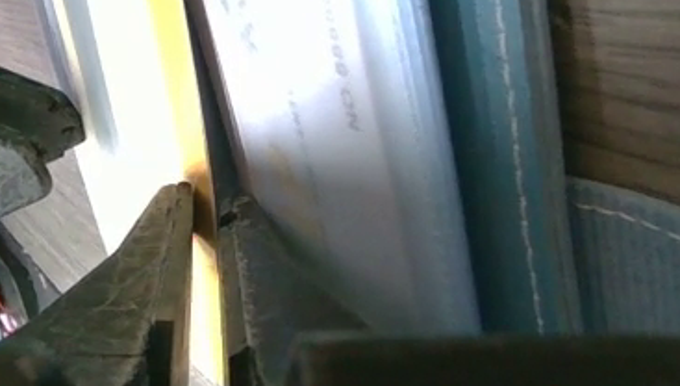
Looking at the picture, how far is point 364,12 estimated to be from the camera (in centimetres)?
9.0

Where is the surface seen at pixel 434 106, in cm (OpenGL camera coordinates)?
(1.0, 1.0, -9.0)

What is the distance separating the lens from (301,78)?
10.7 cm

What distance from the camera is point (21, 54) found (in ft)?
0.892

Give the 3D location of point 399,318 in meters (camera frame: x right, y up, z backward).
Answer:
(0.007, -0.016, -0.111)

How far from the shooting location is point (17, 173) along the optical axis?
0.522 feet

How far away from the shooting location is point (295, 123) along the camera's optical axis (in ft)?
0.371

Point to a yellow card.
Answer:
(160, 67)

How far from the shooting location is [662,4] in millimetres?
73

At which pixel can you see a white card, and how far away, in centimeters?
[317, 84], 10.4 centimeters

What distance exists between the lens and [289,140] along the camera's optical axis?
0.116 meters

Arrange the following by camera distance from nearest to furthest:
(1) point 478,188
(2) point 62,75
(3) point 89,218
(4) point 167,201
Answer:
1. (1) point 478,188
2. (4) point 167,201
3. (2) point 62,75
4. (3) point 89,218

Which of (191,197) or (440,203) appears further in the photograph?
(191,197)

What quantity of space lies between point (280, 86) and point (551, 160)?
41 millimetres

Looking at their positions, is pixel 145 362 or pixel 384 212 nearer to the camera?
pixel 145 362

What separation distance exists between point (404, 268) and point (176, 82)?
0.178ft

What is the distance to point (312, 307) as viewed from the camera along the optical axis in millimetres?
92
